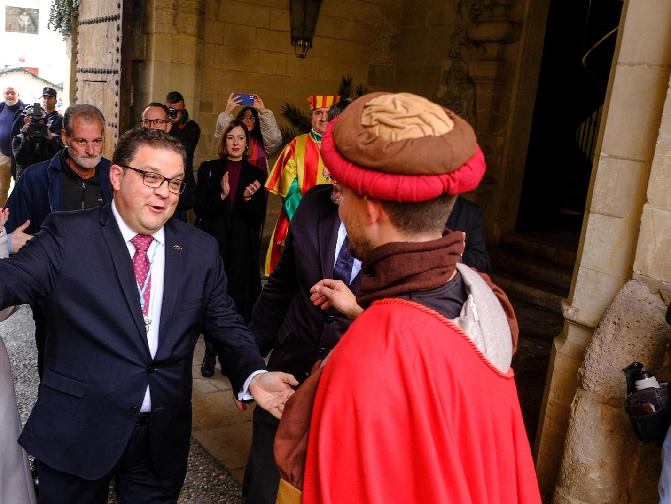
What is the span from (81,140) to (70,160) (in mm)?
152

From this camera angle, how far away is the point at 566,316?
11.1 ft

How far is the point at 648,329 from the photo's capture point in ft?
9.83

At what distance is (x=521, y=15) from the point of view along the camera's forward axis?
26.1ft

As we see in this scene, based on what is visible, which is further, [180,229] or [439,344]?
[180,229]

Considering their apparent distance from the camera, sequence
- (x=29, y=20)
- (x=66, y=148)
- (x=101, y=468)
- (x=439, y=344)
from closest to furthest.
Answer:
(x=439, y=344) < (x=101, y=468) < (x=66, y=148) < (x=29, y=20)

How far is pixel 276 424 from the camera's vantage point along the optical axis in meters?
2.78

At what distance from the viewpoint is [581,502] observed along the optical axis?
3.25m

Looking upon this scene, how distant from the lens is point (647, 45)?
3053 millimetres

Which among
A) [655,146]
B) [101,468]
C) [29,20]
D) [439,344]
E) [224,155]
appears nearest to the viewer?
[439,344]

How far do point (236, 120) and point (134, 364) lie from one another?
3.40 meters

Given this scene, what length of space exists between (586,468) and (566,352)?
0.52 m

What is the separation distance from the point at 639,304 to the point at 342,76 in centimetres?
703

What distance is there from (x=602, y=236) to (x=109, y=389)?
2178 mm

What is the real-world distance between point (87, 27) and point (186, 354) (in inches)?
332

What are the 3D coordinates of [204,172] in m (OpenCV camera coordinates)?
(-0.96, -0.58, 5.31)

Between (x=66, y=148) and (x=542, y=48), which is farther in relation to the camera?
(x=542, y=48)

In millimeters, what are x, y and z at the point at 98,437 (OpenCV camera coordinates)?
(-797, 622, 2392)

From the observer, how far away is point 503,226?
333 inches

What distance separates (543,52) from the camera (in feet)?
26.8

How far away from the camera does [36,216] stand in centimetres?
391

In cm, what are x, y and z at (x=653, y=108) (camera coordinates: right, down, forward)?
(131, -59, 304)

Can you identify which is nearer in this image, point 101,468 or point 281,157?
point 101,468
